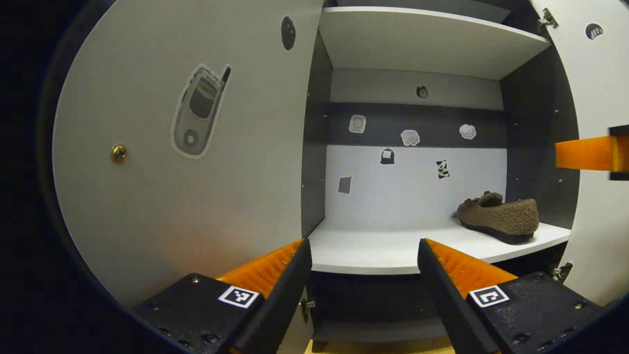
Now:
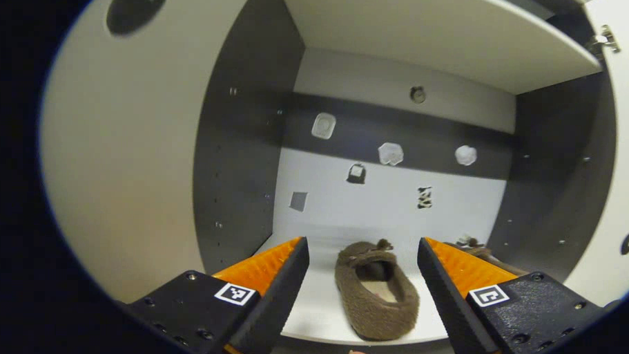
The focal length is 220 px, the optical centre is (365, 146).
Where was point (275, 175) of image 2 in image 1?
[324, 167]
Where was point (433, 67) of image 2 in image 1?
[429, 70]
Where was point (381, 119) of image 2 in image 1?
[398, 113]
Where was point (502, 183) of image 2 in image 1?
[503, 149]
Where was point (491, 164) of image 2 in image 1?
[490, 136]
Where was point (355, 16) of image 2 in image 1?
[369, 41]
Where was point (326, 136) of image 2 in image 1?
[360, 131]
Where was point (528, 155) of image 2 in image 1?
[517, 123]
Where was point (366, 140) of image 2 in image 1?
[390, 130]
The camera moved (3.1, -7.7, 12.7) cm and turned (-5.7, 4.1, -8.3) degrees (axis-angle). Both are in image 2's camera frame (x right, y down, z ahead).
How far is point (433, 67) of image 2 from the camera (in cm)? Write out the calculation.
Match in image 1: (429, 70)
Lens distortion: too large to triangulate
Estimated depth ≈ 39.6 cm
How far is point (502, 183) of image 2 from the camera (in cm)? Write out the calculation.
Match in image 1: (503, 149)
Lens distortion: too large to triangulate
Estimated depth ≈ 40.9 cm
